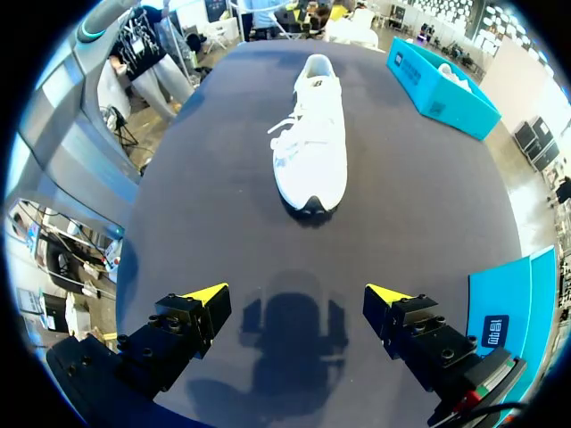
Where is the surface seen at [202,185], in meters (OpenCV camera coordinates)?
(-0.157, -0.055, 0.278)

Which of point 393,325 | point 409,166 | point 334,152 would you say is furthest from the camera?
point 409,166

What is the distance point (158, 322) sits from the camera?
0.055 metres

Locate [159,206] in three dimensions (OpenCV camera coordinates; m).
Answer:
(-0.245, -0.023, 0.265)

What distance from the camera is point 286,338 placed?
201 millimetres

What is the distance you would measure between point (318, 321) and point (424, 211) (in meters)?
0.239

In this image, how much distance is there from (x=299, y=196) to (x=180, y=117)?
403mm

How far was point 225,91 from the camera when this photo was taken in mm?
386

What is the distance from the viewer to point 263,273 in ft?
0.759

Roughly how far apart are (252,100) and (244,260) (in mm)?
355

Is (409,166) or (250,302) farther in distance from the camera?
(409,166)

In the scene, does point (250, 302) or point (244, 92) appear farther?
point (244, 92)

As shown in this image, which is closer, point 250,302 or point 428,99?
point 250,302

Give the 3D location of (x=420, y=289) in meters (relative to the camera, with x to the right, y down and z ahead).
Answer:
(0.180, 0.103, 0.219)

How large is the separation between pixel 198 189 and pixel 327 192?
0.209m

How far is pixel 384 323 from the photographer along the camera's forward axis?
3.01 inches

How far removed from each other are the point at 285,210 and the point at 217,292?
183 millimetres

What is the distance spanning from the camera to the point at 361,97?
0.372m

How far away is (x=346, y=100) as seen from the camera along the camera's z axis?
0.364 metres

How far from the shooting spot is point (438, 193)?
0.277 meters

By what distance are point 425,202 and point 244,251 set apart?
30.0 centimetres

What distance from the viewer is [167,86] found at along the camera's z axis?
3.068 feet

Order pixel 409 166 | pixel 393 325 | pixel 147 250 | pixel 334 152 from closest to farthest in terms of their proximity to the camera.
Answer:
pixel 393 325, pixel 334 152, pixel 147 250, pixel 409 166
